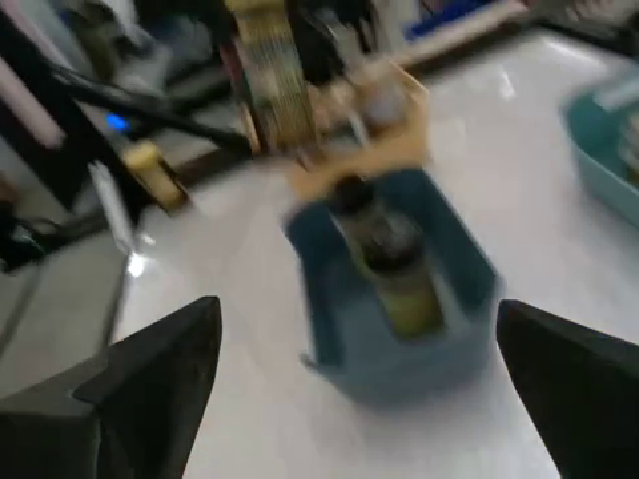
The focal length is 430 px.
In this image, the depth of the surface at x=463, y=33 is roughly 732 mm.
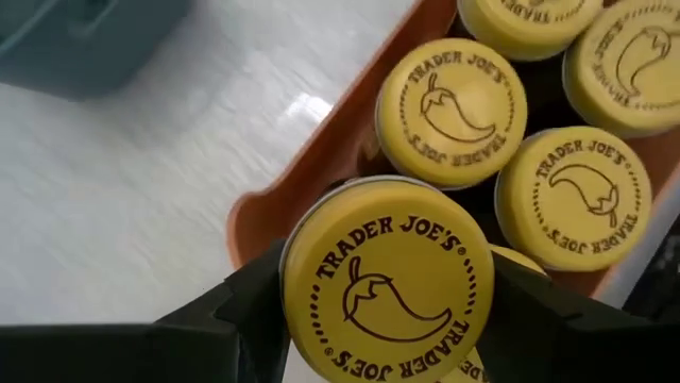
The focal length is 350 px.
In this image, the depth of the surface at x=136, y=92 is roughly 225 mm.
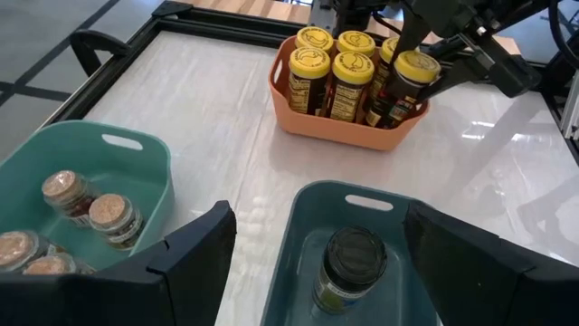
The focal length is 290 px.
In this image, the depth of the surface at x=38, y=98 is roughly 1569 mm.
